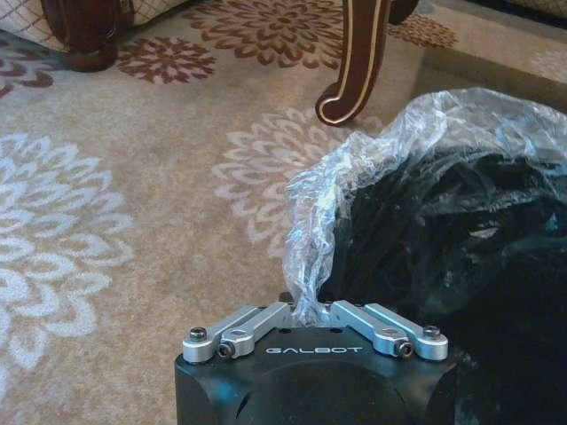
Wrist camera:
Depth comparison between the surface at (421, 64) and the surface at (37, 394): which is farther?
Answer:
the surface at (421, 64)
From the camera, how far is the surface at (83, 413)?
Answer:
34.6 centimeters
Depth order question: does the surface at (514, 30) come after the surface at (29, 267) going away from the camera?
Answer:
yes
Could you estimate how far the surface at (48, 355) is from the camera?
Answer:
37.5 centimeters
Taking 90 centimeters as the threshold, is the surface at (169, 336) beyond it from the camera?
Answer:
no
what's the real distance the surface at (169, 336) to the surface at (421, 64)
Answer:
100.0 centimeters
